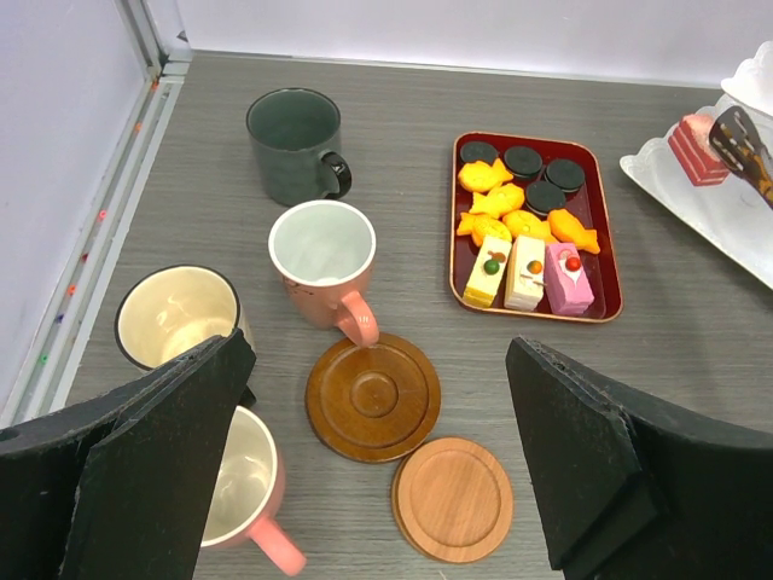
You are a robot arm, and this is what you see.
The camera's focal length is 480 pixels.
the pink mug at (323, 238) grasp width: 6.6 cm
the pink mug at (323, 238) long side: 10.9 cm
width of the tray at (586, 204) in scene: 16.6 cm
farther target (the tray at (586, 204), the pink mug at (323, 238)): the tray
